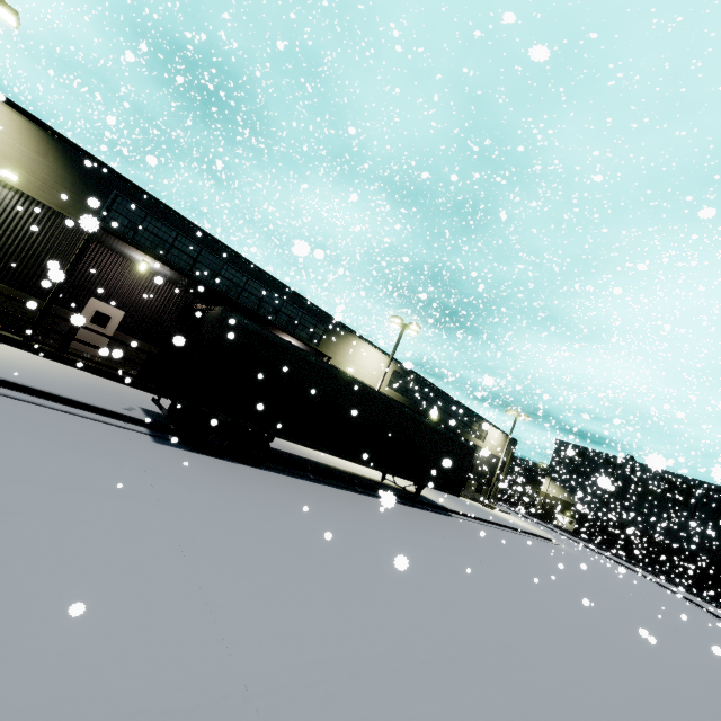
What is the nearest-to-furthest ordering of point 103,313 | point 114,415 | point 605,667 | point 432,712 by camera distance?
point 432,712 → point 605,667 → point 114,415 → point 103,313

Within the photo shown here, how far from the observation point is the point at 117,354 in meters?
6.47

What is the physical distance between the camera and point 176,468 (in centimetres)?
786

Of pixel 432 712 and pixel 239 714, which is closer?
pixel 239 714

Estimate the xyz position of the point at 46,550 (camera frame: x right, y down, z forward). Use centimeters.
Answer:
(-318, 193, 366)

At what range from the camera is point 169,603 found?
3.67m

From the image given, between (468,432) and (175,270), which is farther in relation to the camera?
(468,432)

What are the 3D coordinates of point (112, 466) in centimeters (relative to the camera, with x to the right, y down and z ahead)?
(-443, 190, 643)

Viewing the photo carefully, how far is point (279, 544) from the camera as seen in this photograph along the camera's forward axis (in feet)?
20.4

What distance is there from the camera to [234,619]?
385 centimetres

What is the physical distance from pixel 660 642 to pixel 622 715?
8632 millimetres

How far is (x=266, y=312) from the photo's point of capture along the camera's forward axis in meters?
20.7

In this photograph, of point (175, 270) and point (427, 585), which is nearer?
point (427, 585)

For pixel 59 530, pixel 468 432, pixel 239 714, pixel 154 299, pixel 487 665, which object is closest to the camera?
pixel 239 714

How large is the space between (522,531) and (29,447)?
2838 cm

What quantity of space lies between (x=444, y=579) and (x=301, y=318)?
16791 mm

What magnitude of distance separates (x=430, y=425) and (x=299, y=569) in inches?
460

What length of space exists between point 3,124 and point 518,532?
34.1m

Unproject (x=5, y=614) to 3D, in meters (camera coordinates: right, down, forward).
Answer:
(-2.74, 1.96, 2.78)

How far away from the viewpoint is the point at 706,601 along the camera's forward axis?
126 feet

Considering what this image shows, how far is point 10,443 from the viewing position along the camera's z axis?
5645 mm

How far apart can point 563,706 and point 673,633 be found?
44.4ft

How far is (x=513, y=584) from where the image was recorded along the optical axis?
10.5 meters
